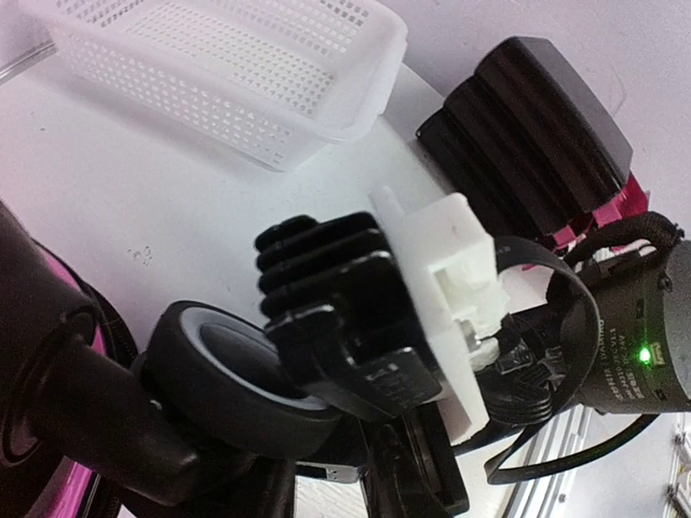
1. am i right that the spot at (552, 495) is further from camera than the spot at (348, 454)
Yes.
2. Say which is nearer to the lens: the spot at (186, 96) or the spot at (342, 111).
The spot at (186, 96).
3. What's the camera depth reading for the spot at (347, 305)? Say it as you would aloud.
Six centimetres.
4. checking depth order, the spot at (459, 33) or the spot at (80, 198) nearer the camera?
The spot at (80, 198).
